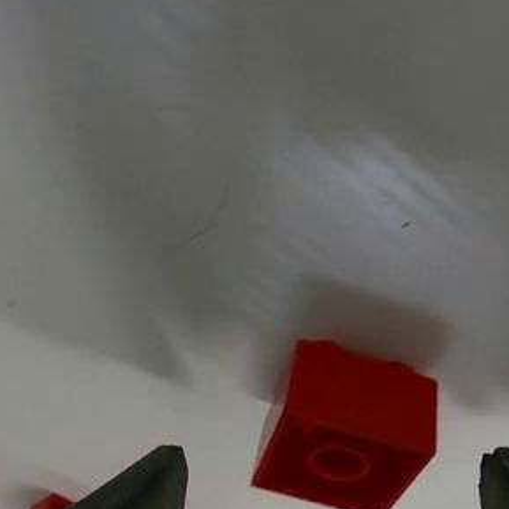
**What's the grasp width for the red lego at [346, 428]? Write numbers in words.**
three centimetres

